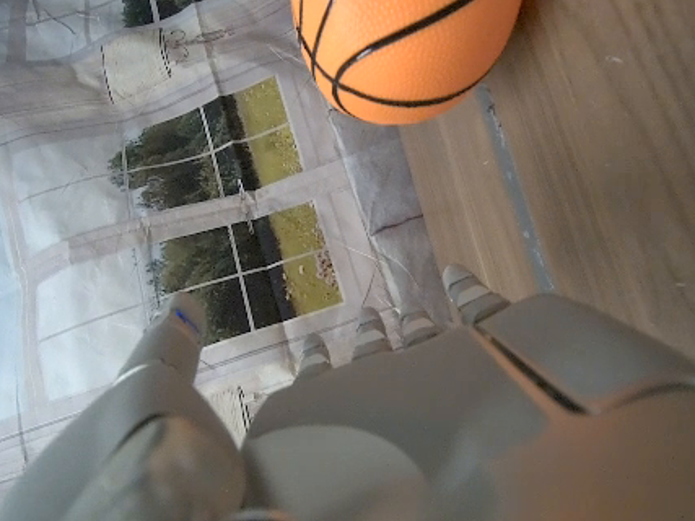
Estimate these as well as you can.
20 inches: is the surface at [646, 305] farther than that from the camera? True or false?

false

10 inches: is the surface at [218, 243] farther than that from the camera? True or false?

true

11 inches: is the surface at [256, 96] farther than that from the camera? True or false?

true

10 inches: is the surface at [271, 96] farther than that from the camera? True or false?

true

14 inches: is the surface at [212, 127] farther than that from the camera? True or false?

true

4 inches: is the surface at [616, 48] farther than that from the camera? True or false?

true

